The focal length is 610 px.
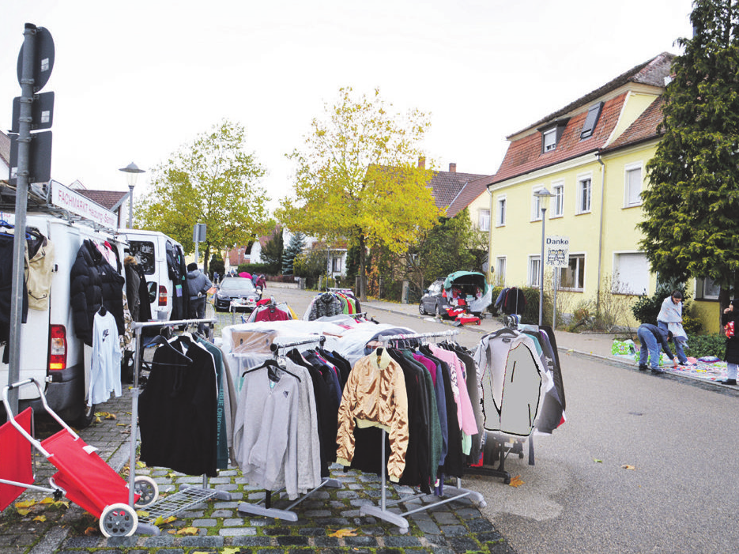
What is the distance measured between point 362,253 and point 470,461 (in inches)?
1227

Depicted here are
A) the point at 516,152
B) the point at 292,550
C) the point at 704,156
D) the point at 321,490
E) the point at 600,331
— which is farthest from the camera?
the point at 516,152

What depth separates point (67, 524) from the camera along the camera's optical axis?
4.30 meters

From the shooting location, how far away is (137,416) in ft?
15.0

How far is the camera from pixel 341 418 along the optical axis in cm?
439

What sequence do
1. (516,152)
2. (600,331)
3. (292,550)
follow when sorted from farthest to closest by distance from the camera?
(516,152) > (600,331) > (292,550)

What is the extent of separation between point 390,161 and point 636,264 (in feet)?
55.3

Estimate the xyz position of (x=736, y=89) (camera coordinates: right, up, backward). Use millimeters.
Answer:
(8957, 4574, -14588)

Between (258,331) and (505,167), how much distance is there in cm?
2828

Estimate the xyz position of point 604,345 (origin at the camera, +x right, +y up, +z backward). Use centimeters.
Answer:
(658, -193, -1684)

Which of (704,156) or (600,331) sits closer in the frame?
(704,156)

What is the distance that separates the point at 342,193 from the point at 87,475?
101ft

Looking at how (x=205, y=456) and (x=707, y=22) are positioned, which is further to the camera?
(x=707, y=22)

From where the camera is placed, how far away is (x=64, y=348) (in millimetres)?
6024

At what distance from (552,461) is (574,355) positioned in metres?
9.41

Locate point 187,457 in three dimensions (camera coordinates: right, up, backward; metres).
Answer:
(-1.32, -1.31, -4.45)

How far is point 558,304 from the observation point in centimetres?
2527

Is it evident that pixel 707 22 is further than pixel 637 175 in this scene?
No

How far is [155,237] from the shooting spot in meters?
13.0

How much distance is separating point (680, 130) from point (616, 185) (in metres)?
6.81

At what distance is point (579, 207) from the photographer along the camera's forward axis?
24.6m

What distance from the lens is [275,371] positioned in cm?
440

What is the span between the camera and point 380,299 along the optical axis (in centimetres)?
3971
